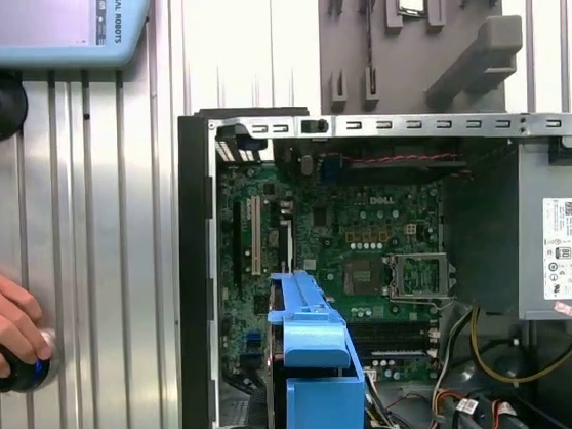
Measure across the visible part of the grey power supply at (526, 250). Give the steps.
Physical size: about 13.8 cm
Edge pixels: (526, 140), (526, 319)
Size in the image = 319 - 140 = 179 px
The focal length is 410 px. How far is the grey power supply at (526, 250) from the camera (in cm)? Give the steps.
Depth = focal length * physical size / size in the image = 410 * 13.8 / 179 = 31.6 cm
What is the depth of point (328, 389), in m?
0.109
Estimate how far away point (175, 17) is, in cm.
47.2
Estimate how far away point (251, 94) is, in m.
0.471
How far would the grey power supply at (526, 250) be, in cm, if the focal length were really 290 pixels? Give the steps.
Depth = focal length * physical size / size in the image = 290 * 13.8 / 179 = 22.4 cm
